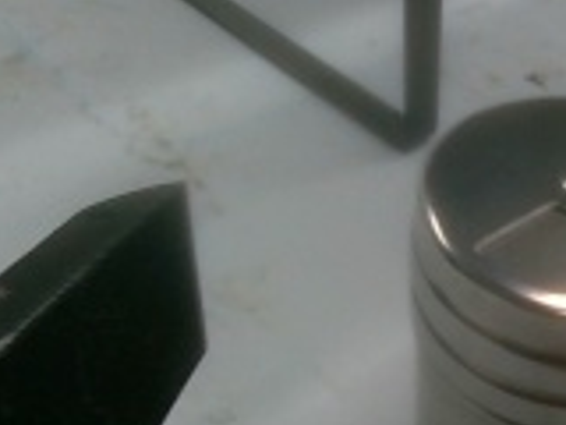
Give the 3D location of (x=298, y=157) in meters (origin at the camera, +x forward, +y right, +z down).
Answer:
(0.223, 0.005, -0.016)

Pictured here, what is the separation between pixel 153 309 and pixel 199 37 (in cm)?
19.7

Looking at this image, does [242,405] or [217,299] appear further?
[217,299]

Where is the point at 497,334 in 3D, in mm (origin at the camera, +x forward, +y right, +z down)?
(82, 24, 14)

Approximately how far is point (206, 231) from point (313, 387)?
0.182ft

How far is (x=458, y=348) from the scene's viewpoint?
3.53 inches

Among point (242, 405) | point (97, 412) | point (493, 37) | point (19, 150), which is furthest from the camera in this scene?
point (493, 37)

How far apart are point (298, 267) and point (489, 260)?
0.112m

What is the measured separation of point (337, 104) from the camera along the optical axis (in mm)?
237

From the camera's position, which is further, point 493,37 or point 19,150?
point 493,37

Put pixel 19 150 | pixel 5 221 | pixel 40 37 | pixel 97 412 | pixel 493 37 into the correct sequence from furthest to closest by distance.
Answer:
pixel 40 37 → pixel 493 37 → pixel 19 150 → pixel 5 221 → pixel 97 412

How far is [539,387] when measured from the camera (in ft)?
0.275

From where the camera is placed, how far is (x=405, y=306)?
180mm

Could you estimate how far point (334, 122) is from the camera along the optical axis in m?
0.233

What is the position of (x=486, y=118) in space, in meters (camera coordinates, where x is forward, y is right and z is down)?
(0.100, 0.027, -0.013)

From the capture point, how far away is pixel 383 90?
24.3 cm

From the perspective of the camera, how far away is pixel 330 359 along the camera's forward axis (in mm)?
172

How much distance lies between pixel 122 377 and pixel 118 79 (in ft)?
0.612

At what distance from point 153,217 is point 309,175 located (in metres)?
0.126

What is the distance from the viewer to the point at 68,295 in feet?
0.252

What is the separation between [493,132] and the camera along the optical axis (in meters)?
0.097

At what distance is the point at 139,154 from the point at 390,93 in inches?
3.02

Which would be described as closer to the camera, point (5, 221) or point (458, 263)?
point (458, 263)
